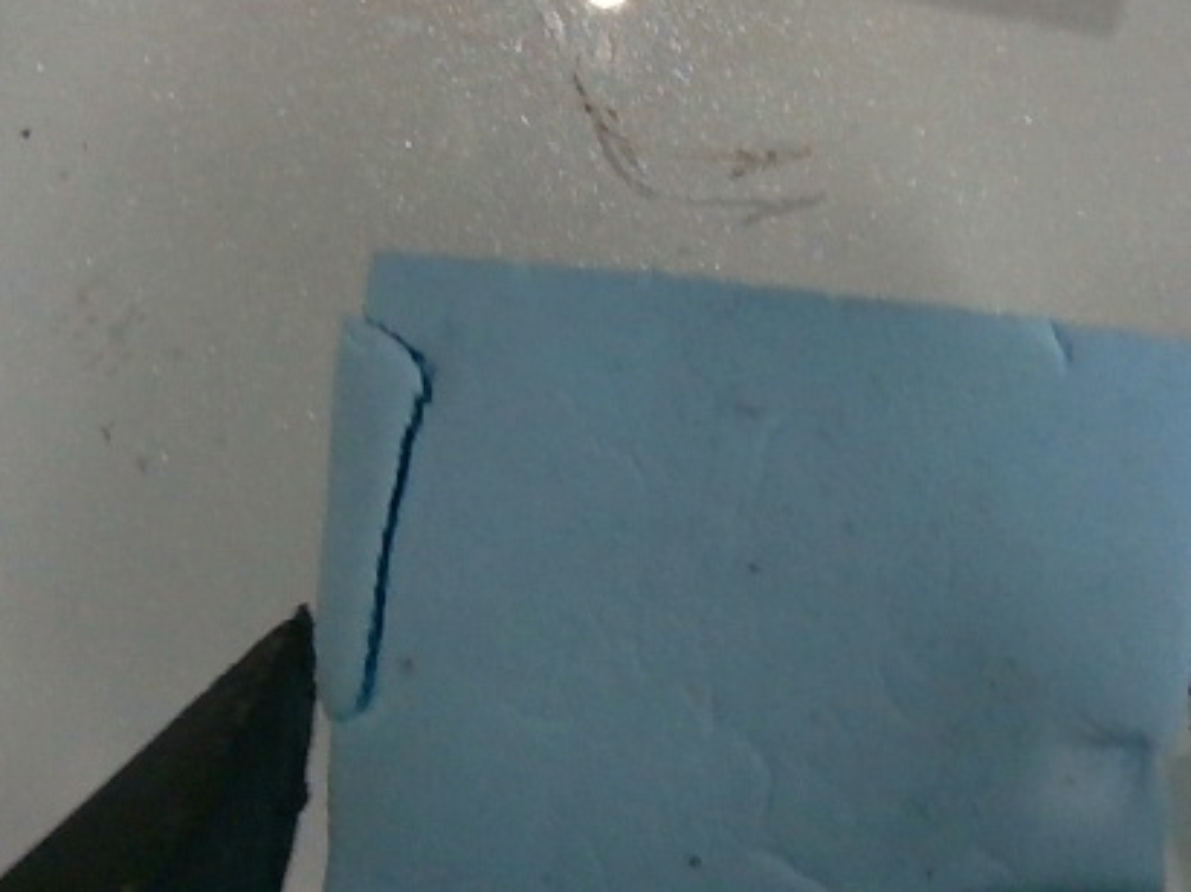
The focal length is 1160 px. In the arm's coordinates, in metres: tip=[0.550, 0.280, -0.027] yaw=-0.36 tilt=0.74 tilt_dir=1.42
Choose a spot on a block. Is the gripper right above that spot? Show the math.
Block: at (754, 679)
Going straight down, the gripper lands at: (701, 634)
Error right in the picture ≈ 0.006 m
Error up in the picture ≈ -0.002 m
Picture right, in the arm's axes = (cos(yaw), sin(yaw)) = (cos(-0.36), sin(-0.36)) = (0.936, -0.352)
Picture up, in the arm's axes = (-sin(yaw), cos(yaw)) = (0.352, 0.936)
Move = error right × picture right + error up × picture up = 0.006 × (0.936, -0.352) + (-0.002) × (0.352, 0.936) = (0.005, -0.004) m
Target = tip + move = (0.550, 0.280) + (0.005, -0.004) = (0.555, 0.276) m
Length of the move = √(0.005² + (-0.004)²) = 0.006 m
Lined up (within 0.02 m)? 0.006 < 0.02, so yes
